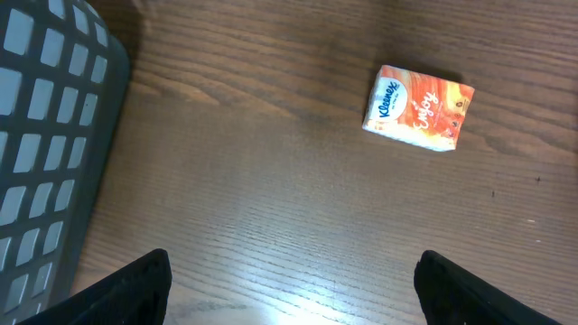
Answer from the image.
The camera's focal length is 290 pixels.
To grab the small orange box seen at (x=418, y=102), do I steer left or right? Tell me briefly.
Answer:
My answer: right.
Report the small orange box's offset above or below the gripper's aim line in the gripper's own frame. Tell me briefly.
Answer:
That's 1.4 cm up, gripper frame.
Along the direction of approach, how far does the small orange box lie ahead of the tips? Tell me briefly.
Answer:
About 15.7 cm.
